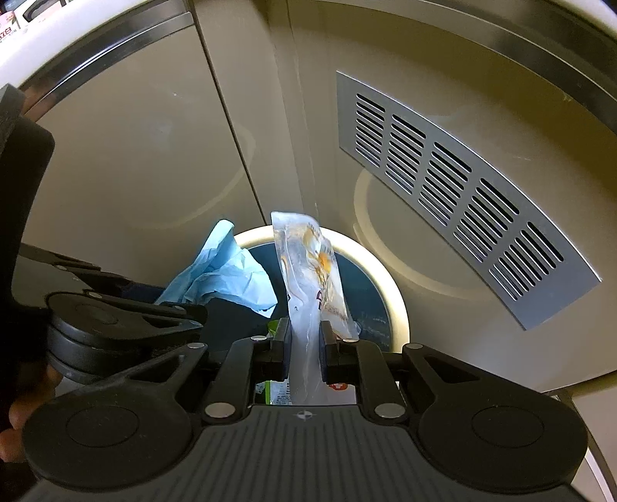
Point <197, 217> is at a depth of 36.2 cm.
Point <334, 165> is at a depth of 30.1 cm.
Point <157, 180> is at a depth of 28.6 cm.
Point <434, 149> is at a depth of 16.1 cm.
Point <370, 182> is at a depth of 25.7 cm.
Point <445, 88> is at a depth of 12.4 cm.
